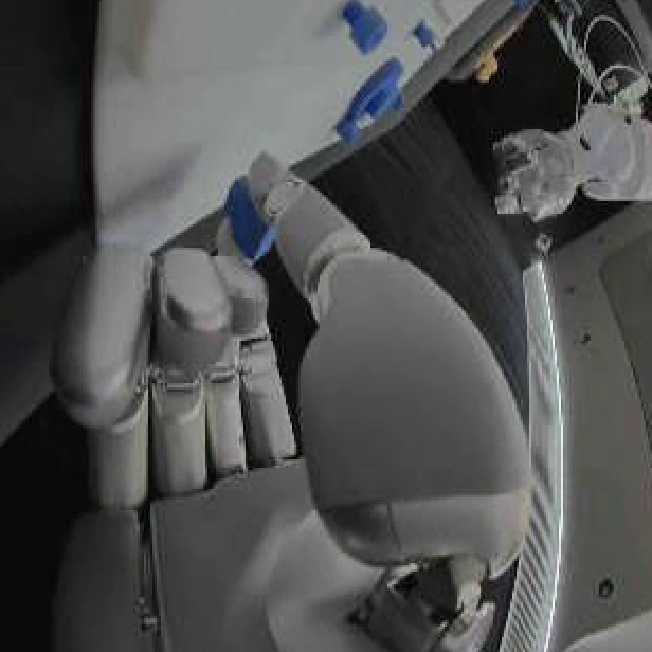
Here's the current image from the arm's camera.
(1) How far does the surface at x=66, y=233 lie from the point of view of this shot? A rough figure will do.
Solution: 8 cm
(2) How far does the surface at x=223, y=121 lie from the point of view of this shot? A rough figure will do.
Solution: 10 cm
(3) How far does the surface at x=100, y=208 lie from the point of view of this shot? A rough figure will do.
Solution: 8 cm
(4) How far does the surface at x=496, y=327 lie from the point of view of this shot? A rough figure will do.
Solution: 160 cm
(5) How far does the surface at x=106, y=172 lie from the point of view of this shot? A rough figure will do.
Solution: 7 cm
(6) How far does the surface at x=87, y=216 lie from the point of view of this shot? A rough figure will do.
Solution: 8 cm
